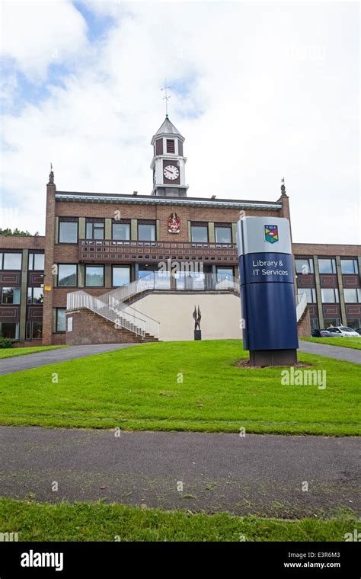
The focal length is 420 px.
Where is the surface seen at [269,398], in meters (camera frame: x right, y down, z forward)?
(1.76, 2.14, 8.25)

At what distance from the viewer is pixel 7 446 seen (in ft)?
18.1

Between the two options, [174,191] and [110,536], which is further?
[174,191]

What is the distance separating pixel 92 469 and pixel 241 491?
170 cm

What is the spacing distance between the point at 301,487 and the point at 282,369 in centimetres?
672

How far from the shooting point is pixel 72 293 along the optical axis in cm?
2625

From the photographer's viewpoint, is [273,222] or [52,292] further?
[52,292]

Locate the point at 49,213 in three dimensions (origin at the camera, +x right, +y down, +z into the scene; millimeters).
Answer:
(-10166, -5898, 32562)

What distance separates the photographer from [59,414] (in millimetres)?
7242

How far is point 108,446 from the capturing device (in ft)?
18.4

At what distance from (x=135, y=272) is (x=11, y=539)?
3067 centimetres

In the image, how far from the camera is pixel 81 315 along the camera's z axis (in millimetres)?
24781

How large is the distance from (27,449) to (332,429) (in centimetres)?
434

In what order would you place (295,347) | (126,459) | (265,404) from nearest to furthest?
1. (126,459)
2. (265,404)
3. (295,347)

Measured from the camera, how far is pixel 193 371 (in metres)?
11.0

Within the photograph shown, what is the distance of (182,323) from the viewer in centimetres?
2722

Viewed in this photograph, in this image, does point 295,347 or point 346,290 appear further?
point 346,290

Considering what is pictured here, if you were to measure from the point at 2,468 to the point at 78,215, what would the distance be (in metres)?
30.3

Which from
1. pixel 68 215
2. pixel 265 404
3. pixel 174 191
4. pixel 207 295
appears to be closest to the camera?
pixel 265 404

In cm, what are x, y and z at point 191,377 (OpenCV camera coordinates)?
(27, 216, 1025)

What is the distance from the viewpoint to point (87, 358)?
45.6 ft

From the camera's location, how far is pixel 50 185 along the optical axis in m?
32.7

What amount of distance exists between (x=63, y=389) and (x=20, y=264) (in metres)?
31.0
